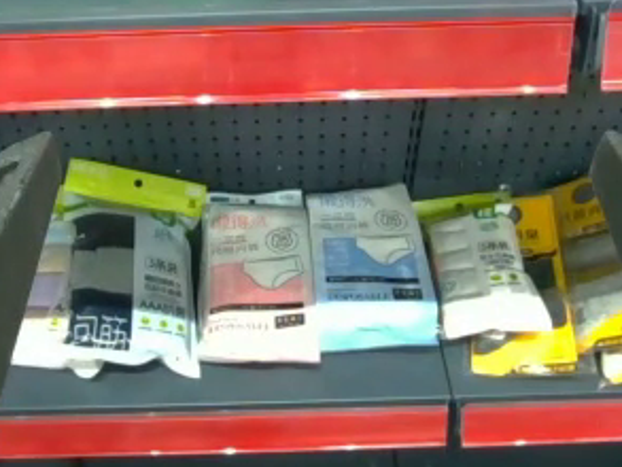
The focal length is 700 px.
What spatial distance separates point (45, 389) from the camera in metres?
0.675

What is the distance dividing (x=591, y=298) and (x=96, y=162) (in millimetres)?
548

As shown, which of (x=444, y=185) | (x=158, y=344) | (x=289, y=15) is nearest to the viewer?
(x=289, y=15)

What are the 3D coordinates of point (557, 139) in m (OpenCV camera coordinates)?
(0.281, -0.110, 0.819)

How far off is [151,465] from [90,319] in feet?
1.457

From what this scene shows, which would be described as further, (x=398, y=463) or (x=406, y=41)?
(x=398, y=463)

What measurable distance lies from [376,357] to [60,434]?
0.315 m

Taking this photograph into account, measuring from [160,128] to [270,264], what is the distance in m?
0.193

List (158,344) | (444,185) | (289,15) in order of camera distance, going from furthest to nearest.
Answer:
(444,185) > (158,344) > (289,15)

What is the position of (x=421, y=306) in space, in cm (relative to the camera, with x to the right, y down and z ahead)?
(10.6, 7.1, 70.7)

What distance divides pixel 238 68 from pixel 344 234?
0.430 m

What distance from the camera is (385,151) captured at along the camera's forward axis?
801 mm

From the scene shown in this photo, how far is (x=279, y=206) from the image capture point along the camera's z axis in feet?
2.604

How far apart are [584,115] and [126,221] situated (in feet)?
1.719

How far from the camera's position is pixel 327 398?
679 mm

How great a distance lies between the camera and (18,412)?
26.02 inches

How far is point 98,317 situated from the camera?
669mm

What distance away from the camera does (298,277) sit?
0.728 m

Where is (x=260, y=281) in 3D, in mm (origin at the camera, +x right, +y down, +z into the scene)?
(-55, 49, 723)

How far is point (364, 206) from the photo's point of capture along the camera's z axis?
79.5cm

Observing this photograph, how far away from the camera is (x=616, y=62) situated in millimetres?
365

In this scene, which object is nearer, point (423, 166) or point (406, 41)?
point (406, 41)

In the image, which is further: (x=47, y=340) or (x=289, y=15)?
(x=47, y=340)
